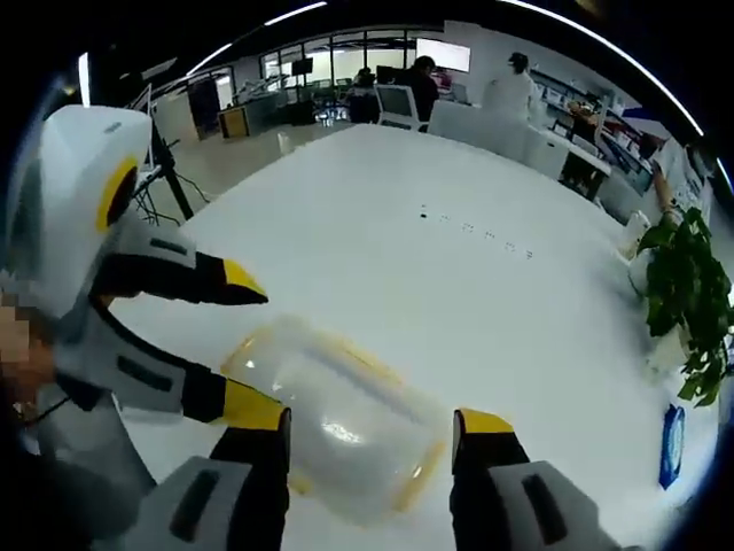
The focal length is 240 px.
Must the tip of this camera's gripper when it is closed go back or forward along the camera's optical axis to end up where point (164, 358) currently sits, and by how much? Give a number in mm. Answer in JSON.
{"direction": "back", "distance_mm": 51}

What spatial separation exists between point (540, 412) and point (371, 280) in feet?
0.918

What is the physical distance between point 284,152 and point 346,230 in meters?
3.202

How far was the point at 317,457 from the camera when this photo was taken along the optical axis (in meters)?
0.192

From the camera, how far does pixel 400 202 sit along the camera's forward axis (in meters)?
0.446

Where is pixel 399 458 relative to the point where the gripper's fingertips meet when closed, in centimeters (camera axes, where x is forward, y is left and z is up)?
(6.4, -1.9, -10.2)

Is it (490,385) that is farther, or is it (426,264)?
(426,264)

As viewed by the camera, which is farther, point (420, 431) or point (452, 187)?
point (452, 187)

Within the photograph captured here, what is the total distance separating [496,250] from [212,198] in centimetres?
276.4

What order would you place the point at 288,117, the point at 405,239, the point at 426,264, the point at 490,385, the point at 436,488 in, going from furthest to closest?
the point at 288,117 → the point at 405,239 → the point at 426,264 → the point at 490,385 → the point at 436,488

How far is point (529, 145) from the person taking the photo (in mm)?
638

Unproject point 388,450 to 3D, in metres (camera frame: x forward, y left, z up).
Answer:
(0.197, -0.019, -0.151)

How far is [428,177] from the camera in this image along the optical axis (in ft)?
1.728

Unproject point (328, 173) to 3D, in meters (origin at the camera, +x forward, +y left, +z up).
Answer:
(0.535, 0.097, 0.293)

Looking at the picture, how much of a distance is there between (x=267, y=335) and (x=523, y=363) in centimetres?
31.7

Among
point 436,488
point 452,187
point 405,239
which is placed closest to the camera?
point 436,488

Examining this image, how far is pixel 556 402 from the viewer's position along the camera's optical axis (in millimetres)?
209

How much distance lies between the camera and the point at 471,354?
25.8 centimetres

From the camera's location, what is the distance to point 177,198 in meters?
0.587

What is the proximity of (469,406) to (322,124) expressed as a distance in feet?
16.053

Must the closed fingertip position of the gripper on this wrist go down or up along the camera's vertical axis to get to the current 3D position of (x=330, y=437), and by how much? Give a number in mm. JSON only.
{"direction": "down", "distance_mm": 86}

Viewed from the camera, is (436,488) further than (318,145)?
No

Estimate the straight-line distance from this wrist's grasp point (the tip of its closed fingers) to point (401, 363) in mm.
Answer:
131

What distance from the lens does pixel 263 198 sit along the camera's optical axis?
47.9 cm

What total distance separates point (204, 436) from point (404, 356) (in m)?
0.252

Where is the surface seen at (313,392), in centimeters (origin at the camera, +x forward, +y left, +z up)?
(23.5, 5.7, -10.3)

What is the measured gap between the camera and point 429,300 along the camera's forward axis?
0.304 meters
